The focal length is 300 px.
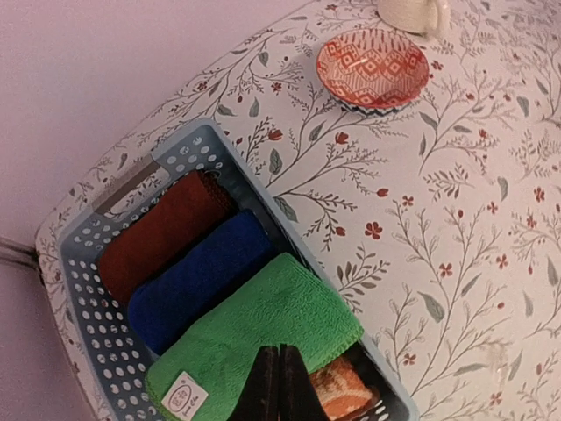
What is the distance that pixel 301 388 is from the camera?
0.217 feet

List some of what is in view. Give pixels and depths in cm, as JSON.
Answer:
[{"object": "folded bright green towel", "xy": [264, 325], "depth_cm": 17.8}, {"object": "blue cloth roll", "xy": [197, 281], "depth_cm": 21.9}, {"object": "orange printed towel", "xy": [337, 389], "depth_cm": 17.4}, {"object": "blue perforated basket", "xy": [88, 290], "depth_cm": 25.5}, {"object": "red patterned bowl", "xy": [372, 69], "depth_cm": 31.4}, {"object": "dark red roll", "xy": [162, 231], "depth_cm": 25.0}]

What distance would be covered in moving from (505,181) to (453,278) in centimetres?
12.1

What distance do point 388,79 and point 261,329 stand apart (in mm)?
293

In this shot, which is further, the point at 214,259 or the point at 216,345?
the point at 214,259

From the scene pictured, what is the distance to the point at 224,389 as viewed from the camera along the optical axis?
0.169 meters

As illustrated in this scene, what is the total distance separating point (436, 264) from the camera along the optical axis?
24.5cm

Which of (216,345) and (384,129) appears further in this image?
(384,129)

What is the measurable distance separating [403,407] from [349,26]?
1.459 ft

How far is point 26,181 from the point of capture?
0.322 metres

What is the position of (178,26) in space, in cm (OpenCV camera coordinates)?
(-12.8, -23.1, 32.3)

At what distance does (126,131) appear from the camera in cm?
39.0

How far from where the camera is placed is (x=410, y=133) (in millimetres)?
293

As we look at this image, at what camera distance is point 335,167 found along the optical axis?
0.300m

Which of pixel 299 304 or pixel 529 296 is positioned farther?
pixel 529 296

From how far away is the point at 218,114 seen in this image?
0.360 metres

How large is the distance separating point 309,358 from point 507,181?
266mm

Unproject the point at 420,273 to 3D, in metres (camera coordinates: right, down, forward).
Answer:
(0.129, 0.061, 0.246)
